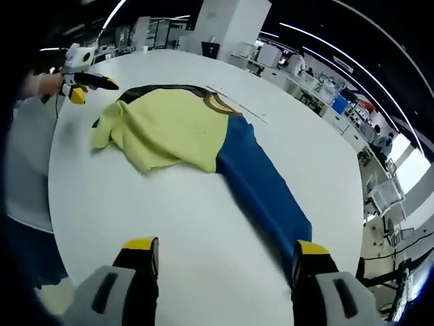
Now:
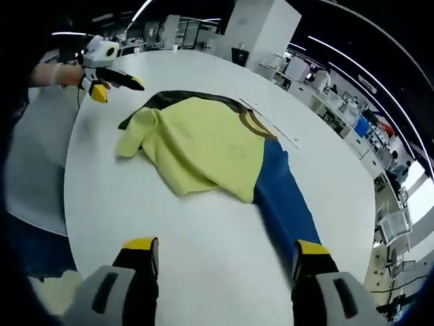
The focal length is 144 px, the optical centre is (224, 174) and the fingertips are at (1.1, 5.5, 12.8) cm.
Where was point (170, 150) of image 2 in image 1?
[136, 135]
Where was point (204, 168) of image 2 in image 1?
[167, 146]
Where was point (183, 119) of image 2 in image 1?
[148, 108]
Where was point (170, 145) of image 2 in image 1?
[136, 131]
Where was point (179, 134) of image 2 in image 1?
[144, 121]
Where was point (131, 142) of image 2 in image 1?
[102, 133]
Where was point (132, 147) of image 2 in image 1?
[103, 138]
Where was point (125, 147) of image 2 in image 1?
[97, 140]
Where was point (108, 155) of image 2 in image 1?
[85, 150]
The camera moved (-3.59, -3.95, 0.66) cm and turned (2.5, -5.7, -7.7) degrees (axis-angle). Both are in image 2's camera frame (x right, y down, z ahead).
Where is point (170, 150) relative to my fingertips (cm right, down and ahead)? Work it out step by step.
In image 1: (136, 135)
Lens distortion: too large to triangulate
Depth by eye ≈ 22.2 cm
Right of the camera ≈ -8.8 cm
Down from the camera ≈ -3.9 cm
Offset = (right, down, depth) − fingertips = (-8.8, -3.9, 22.2) − (1.1, 5.5, 12.8) = (-9.9, -9.4, 9.4) cm
Between the fingers? no
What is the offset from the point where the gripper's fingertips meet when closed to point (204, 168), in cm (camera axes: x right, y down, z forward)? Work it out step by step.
In image 1: (167, 146)
Lens distortion: too large to triangulate
Depth by eye ≈ 23.5 cm
Right of the camera = (x − centre x) × depth / focal length = (204 − 224) × 23.5 / 144 = -3.3 cm
Down from the camera = (y − centre y) × depth / focal length = (168 − 174) × 23.5 / 144 = -1.0 cm
Offset = (right, down, depth) − fingertips = (-3.3, -1.0, 23.5) − (1.1, 5.5, 12.8) = (-4.4, -6.5, 10.7) cm
Between the fingers? no
